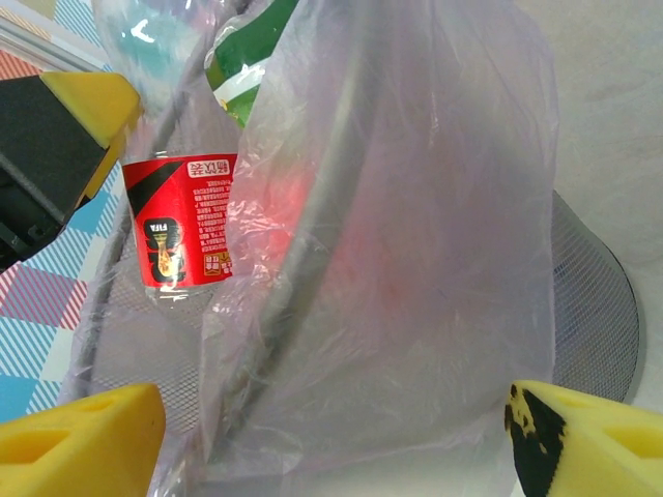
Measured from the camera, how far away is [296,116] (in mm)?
79

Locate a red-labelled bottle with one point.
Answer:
[181, 228]

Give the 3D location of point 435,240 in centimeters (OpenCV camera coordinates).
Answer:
(2.5, -0.2, 9.5)

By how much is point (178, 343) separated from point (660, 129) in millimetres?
376

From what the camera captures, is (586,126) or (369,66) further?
(586,126)

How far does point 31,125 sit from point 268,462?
15.9cm

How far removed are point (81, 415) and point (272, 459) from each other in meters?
0.036

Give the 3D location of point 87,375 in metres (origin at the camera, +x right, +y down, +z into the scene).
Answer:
(-0.136, 0.071, 0.229)

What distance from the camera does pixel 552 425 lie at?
0.244ft

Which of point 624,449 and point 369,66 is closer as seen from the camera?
point 624,449

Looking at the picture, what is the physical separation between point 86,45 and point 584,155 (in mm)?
804

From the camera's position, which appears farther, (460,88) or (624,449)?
(460,88)

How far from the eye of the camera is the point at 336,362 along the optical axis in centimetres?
8.3

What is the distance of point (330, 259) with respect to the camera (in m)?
0.082

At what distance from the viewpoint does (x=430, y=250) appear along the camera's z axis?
0.094 metres

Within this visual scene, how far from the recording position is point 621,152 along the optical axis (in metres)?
0.314

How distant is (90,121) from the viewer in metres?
0.168

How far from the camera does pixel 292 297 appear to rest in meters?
0.079
